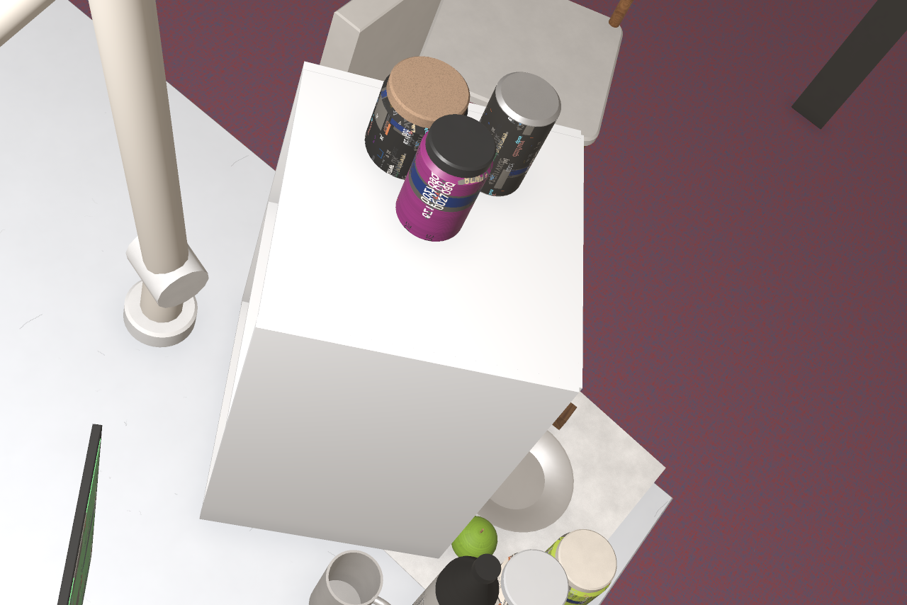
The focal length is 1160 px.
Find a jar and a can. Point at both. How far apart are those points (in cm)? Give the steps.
Jar: pixel (446, 177), depth ~ 104.5 cm
Can: pixel (518, 127), depth ~ 108.9 cm
Difference in the image plane ~ 8.5 cm
Depth difference = 108.9 - 104.5 = 4.4 cm
Straight-line distance = sqrt(difference in the image plane**2 + depth difference**2) = sqrt(8.5**2 + 4.4**2) = 9.6 cm
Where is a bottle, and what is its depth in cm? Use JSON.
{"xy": [465, 583], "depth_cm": 128.3}
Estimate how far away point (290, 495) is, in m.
1.346
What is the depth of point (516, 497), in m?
1.561
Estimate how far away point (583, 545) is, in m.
1.448
